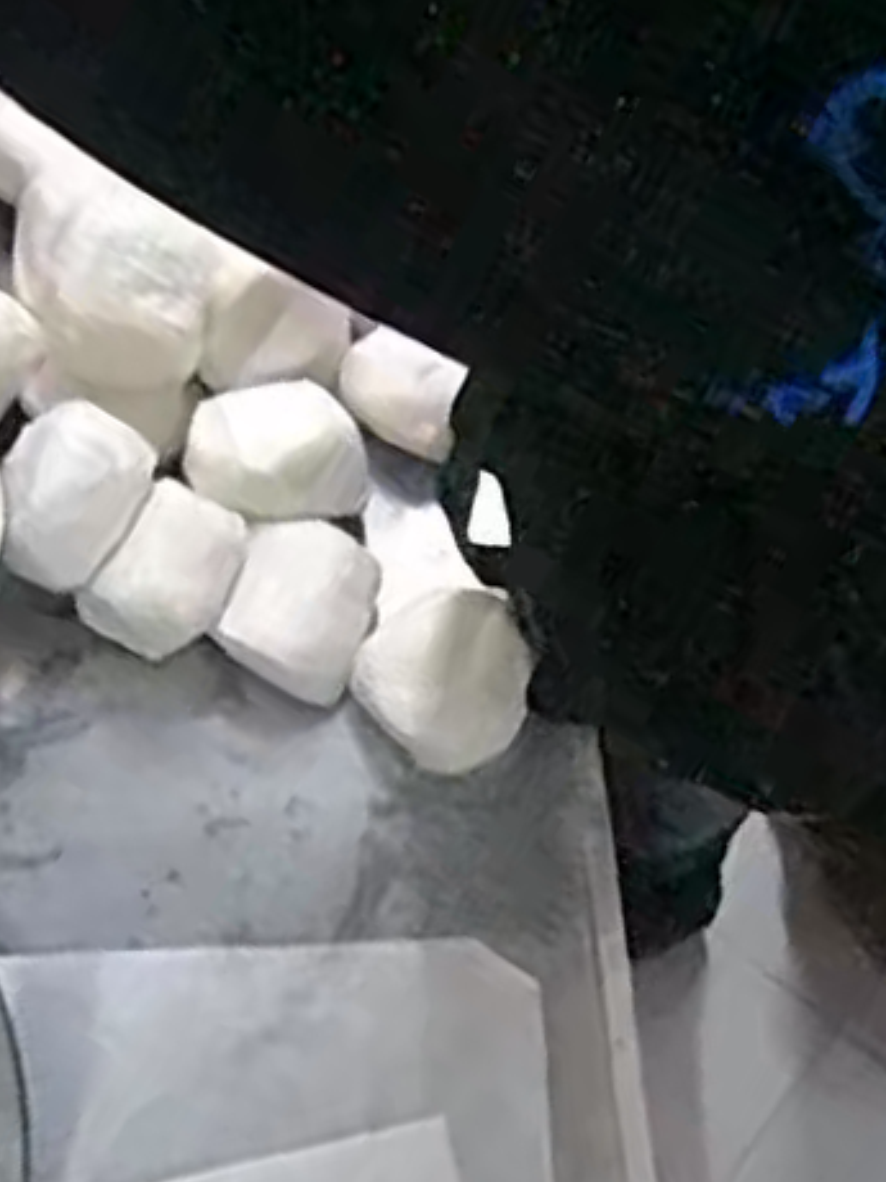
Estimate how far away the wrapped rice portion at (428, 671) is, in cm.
71.5
